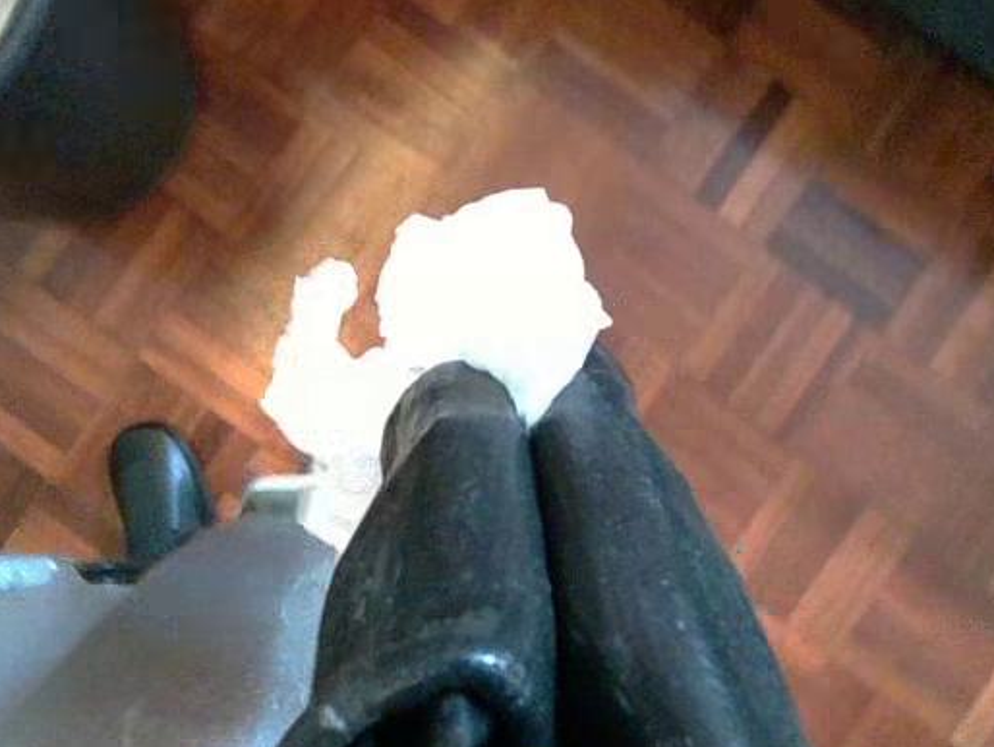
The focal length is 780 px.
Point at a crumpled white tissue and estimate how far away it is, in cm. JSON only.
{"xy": [449, 316], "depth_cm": 9.2}
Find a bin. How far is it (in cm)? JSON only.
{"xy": [8, 57], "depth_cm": 35.9}
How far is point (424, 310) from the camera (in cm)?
9.4
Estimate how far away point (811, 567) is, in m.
0.664
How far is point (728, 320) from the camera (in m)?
0.658
